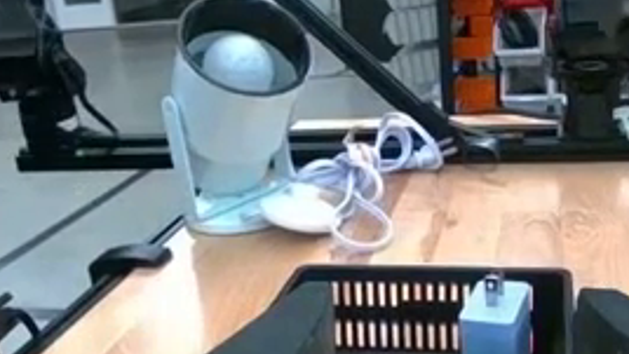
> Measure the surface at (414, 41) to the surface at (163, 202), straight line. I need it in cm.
224.5
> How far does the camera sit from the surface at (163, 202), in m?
0.834
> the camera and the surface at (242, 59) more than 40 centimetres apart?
Yes
